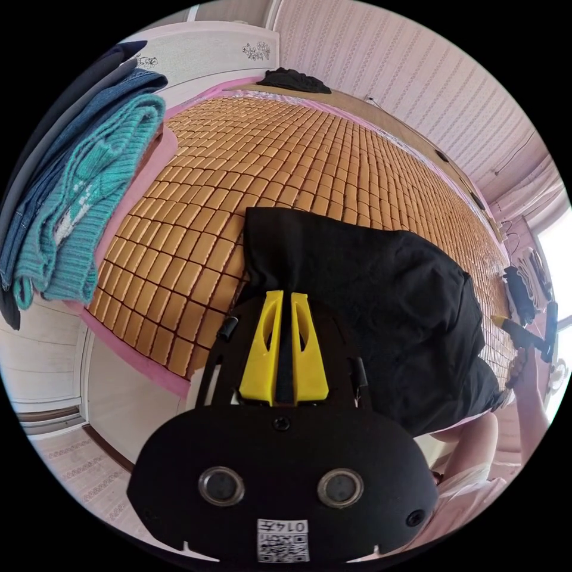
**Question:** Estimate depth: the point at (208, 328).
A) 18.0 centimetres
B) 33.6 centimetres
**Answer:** A)

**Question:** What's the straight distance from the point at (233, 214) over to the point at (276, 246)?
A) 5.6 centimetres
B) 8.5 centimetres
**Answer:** B)

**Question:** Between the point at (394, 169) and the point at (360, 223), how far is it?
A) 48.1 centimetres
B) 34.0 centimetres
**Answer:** B)

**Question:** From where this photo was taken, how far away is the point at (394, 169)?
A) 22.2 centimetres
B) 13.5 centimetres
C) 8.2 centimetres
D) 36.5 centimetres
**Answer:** D)

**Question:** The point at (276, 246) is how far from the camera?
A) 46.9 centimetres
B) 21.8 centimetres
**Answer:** B)

